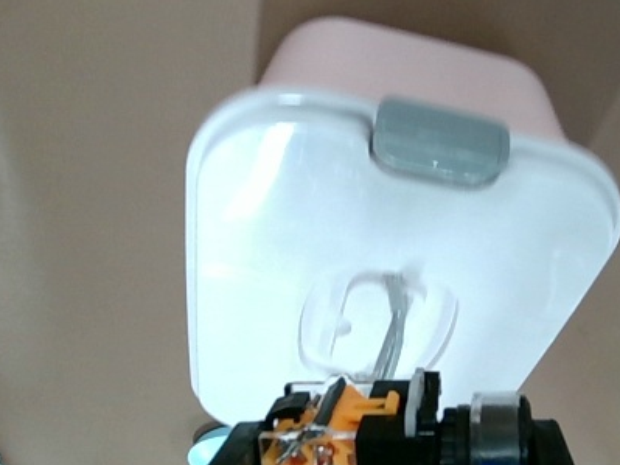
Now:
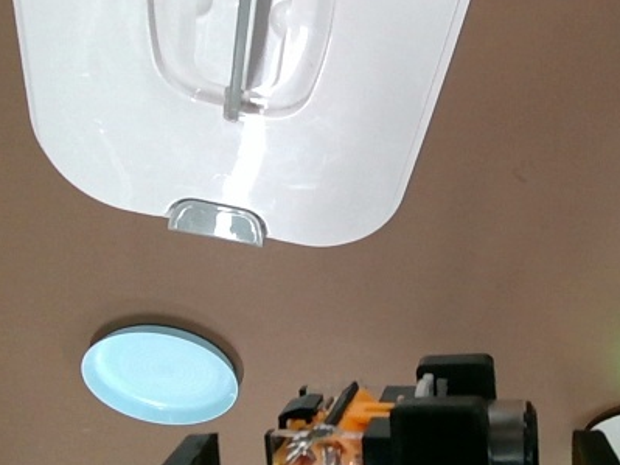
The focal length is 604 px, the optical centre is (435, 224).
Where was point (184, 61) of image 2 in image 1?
[323, 357]
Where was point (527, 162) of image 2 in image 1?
[590, 323]
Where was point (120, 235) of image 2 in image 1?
hidden
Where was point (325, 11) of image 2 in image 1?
[444, 331]
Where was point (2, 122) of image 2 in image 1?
[133, 301]
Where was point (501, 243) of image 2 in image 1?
[561, 374]
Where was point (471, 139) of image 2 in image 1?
hidden
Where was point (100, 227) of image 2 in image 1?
hidden
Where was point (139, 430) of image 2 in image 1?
out of view
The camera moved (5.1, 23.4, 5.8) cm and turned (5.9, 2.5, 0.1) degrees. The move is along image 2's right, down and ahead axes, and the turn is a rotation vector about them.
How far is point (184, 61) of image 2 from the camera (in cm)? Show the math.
Match in image 1: (323, 357)
Lens distortion: small
Without the rotation = (323, 357) rotated by (-5.9, -2.5, -0.1) degrees = (292, 426)
Disparity in y = 426 - 61 = 365 px
Pixels from centre = 426 - 224 = 202 px
Depth = (focal length * move down - pixels from centre * move ahead) / disparity = (604 * 23.4 - 202 * 5.8) / 365 = (14133.6 - 1171.6) / 365 = 12962 / 365 = 35.5 cm
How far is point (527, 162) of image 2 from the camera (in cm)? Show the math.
Match in image 1: (590, 323)
Lens distortion: small
Without the rotation = (590, 323) rotated by (-5.9, -2.5, -0.1) degrees = (566, 387)
Disparity in y = 387 - 162 = 225 px
Pixels from centre = 387 - 224 = 163 px
Depth = (focal length * move down - pixels from centre * move ahead) / disparity = (604 * 23.4 - 163 * 5.8) / 225 = (14133.6 - 945.4) / 225 = 13188.2 / 225 = 58.6 cm
